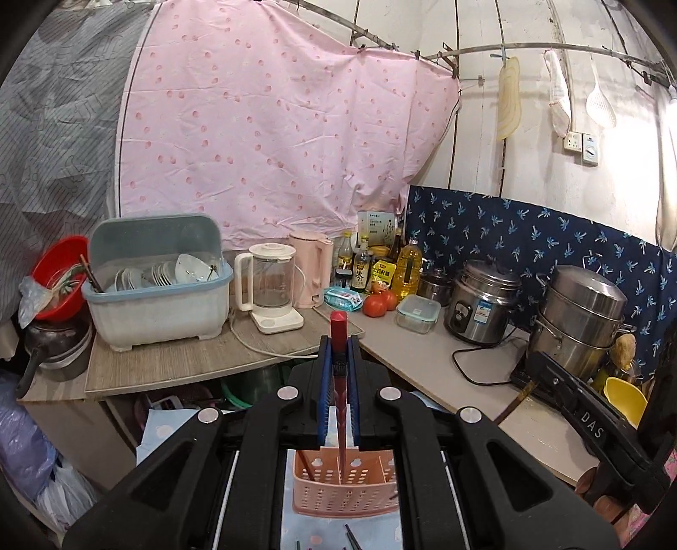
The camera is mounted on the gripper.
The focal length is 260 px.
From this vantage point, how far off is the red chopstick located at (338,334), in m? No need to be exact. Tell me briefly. 0.12 m from the camera.
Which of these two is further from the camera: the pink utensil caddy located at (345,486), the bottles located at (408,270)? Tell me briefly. The bottles, I'd say.
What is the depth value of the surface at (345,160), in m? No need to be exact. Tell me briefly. The surface at (345,160) sits about 1.03 m away.
